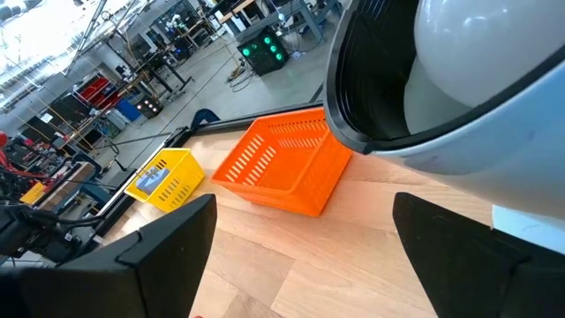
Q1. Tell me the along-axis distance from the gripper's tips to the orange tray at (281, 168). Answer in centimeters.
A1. Around 25.1 cm to go.

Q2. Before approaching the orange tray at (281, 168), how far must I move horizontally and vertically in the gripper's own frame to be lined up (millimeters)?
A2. The sideways and vertical offset from the gripper's axis to the orange tray at (281, 168) is 12 mm to the left and 90 mm down.

